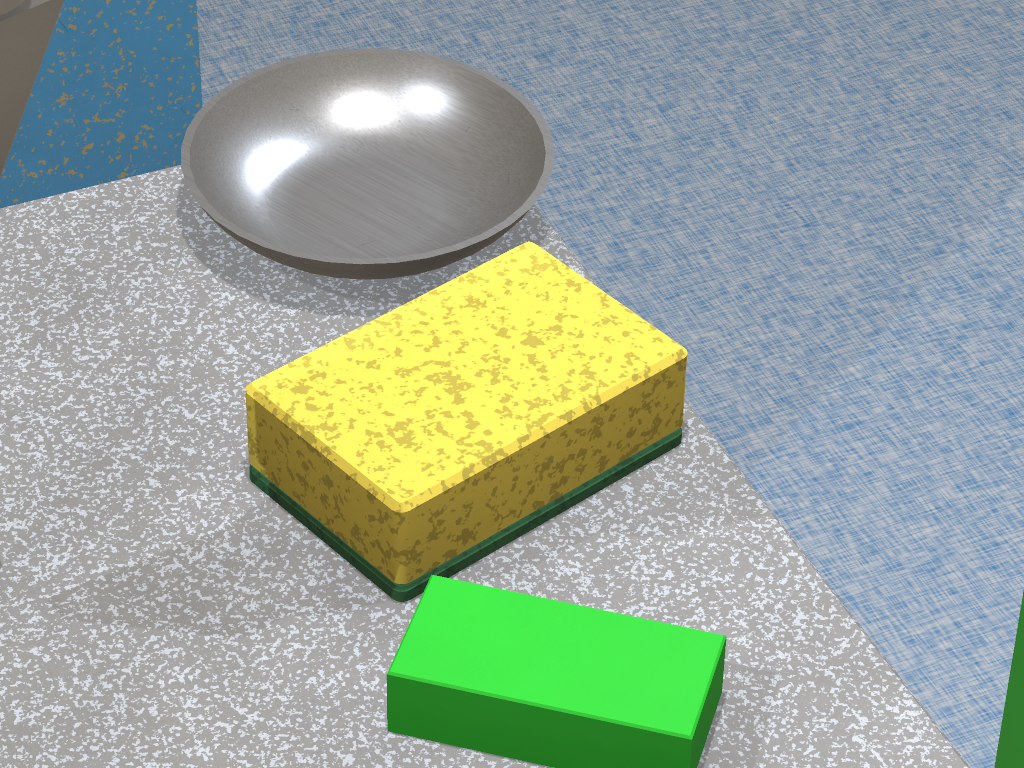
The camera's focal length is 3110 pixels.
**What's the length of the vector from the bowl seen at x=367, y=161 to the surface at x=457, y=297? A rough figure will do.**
128 mm

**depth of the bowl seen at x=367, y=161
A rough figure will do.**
1066 mm

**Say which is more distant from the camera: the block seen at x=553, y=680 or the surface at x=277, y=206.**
the surface at x=277, y=206

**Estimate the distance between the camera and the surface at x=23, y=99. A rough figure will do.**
775 mm

